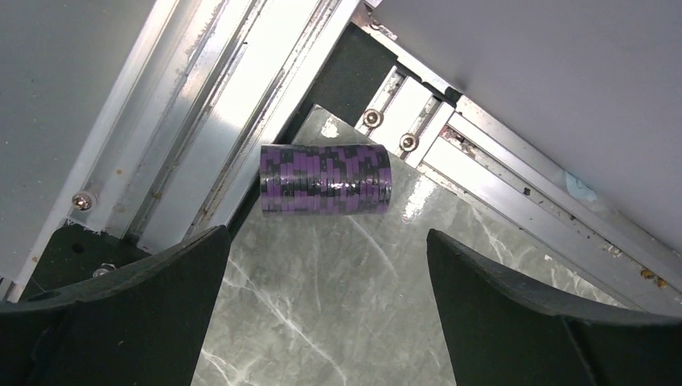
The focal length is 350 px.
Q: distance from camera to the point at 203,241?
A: 124 mm
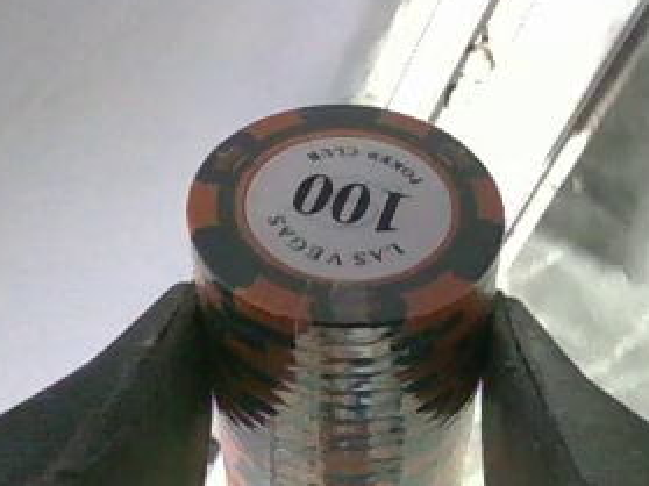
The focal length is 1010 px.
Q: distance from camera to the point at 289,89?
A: 229 mm
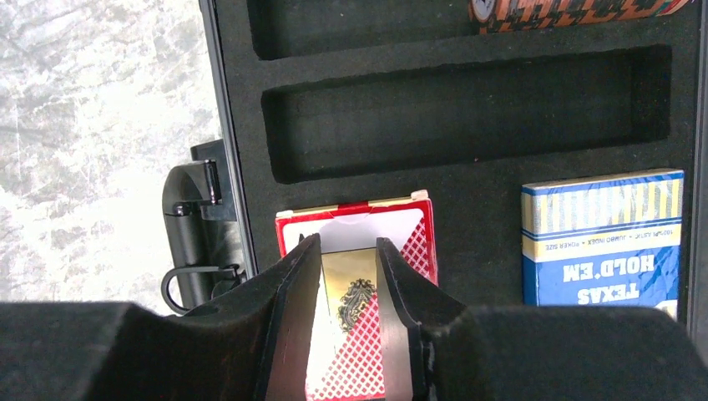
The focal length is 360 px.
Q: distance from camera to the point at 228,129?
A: 151 mm
